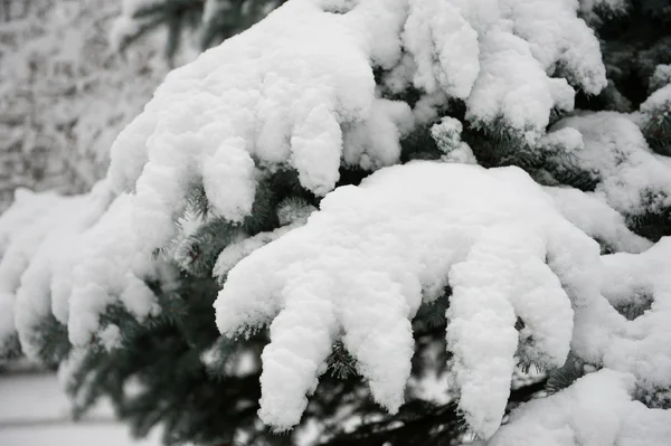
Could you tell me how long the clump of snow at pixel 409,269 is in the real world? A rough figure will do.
450 mm
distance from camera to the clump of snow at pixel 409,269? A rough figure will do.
832 mm
